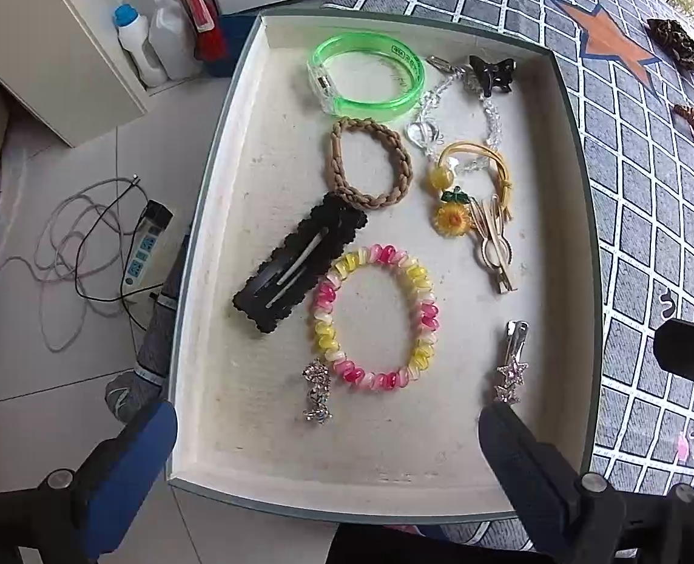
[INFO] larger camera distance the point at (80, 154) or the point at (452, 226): The point at (80, 154).
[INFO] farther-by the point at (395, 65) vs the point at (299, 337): 4.1 centimetres.
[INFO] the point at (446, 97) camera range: 22.4 centimetres.
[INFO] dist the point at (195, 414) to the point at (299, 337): 6.9 centimetres.
